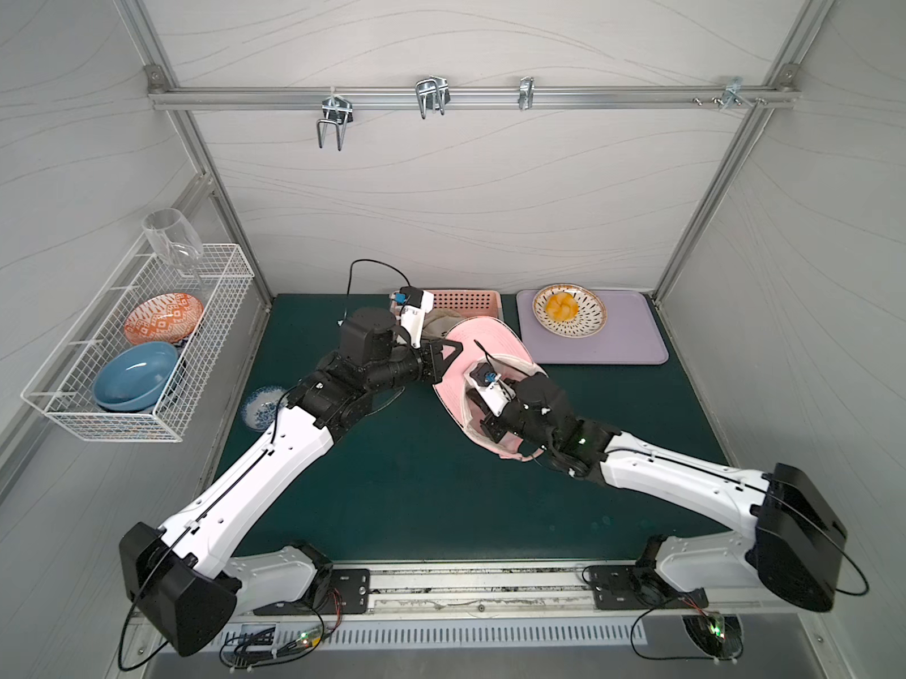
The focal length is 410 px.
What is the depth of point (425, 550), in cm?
79.6
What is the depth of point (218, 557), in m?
0.405
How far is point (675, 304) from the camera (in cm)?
121.5
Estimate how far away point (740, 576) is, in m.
0.513
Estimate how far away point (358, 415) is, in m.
0.529
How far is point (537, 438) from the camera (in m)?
0.638
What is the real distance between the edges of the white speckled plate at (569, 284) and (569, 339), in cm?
17.5
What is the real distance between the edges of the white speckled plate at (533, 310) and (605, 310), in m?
0.201
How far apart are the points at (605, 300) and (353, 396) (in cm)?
91.6
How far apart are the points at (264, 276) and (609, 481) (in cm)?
105.1
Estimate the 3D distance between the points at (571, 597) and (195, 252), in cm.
89.3
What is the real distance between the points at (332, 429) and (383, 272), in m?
0.248
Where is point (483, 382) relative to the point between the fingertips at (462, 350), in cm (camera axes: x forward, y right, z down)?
-4.1, 3.1, 4.9
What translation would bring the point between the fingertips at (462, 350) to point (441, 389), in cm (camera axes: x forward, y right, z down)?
-2.6, -3.5, 6.2
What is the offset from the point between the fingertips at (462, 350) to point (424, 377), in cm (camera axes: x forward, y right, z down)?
-7.2, -6.0, 3.8
